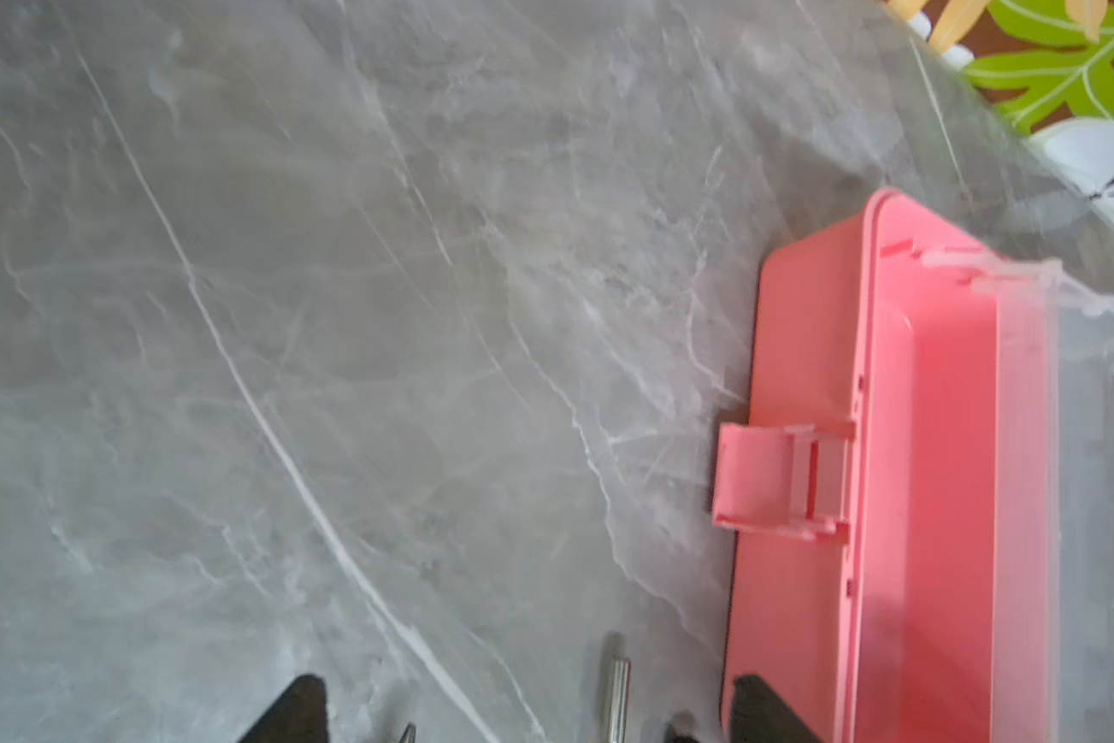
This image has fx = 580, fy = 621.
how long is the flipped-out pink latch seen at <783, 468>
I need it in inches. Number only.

2.6

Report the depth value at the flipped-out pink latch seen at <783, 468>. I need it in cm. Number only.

27.4

